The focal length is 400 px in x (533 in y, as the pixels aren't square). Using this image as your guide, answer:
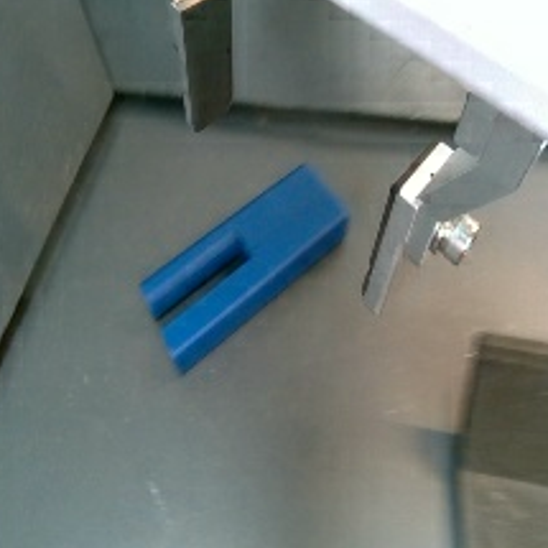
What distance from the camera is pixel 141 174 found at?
0.777ft

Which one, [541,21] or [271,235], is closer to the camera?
[541,21]

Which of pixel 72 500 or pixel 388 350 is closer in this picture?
pixel 72 500

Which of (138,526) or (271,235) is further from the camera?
(271,235)

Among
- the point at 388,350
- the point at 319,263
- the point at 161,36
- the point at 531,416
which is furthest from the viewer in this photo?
the point at 161,36

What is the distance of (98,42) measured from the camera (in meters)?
0.25

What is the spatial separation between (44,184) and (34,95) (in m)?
0.04

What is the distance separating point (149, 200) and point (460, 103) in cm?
18.4

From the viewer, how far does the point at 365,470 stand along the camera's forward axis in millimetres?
162

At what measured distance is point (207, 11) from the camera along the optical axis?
0.480ft

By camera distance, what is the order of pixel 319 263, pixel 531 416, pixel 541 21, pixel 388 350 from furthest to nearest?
pixel 319 263 → pixel 388 350 → pixel 531 416 → pixel 541 21

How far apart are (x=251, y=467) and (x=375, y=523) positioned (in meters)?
0.05

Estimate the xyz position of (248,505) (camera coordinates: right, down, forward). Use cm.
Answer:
(-1.0, 6.9, 15.7)

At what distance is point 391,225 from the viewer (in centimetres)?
12.0

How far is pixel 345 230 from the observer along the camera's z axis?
0.20 metres

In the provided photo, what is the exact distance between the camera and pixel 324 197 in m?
0.20

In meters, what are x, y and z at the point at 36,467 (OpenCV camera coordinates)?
(-0.100, 0.061, 0.165)

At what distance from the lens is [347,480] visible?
0.16m

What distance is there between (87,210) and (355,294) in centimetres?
15.4

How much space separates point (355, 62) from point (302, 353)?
136mm

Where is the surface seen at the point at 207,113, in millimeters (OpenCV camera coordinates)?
(-29, -52, 170)

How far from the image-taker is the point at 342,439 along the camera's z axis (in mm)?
168

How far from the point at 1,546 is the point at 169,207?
0.456ft
